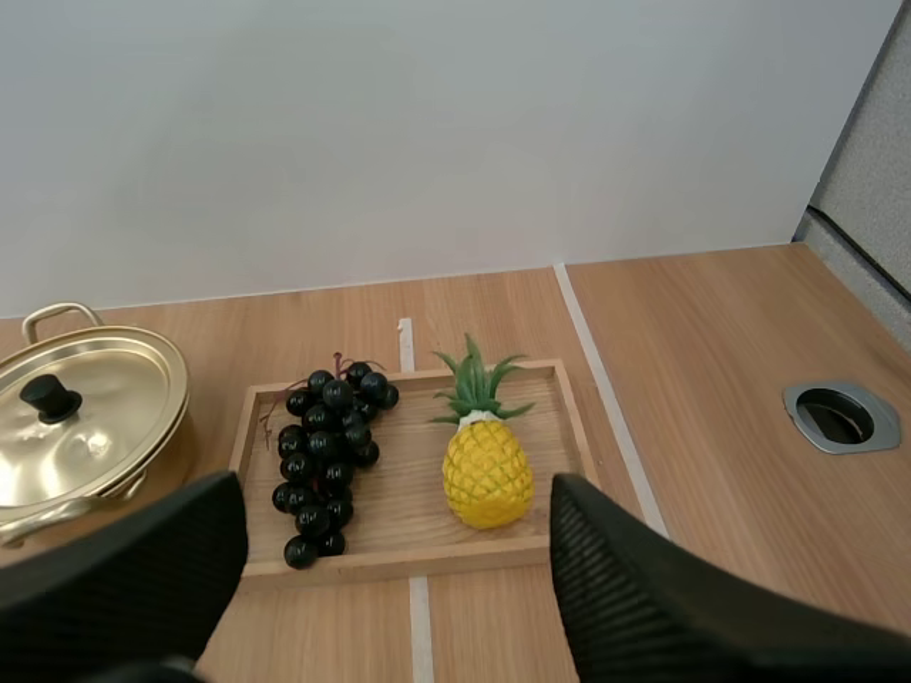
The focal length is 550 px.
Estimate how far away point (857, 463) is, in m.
0.403
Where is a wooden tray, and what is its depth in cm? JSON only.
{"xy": [403, 532], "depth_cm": 37.2}
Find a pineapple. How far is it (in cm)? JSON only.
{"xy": [488, 484], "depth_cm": 33.4}
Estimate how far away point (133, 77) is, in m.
0.409
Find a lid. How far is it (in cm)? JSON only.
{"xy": [93, 397], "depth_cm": 38.1}
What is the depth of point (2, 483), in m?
0.339
